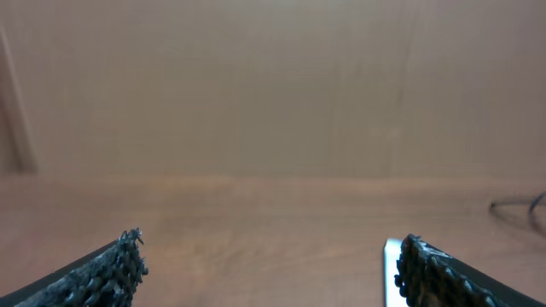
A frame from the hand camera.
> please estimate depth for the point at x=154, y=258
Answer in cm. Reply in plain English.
38.5 cm, roughly.
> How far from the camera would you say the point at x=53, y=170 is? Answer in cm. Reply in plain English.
62.7 cm from the camera.
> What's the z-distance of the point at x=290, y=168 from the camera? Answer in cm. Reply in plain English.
Around 64.4 cm.
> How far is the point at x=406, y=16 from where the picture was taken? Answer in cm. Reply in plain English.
Roughly 54.6 cm from the viewpoint.
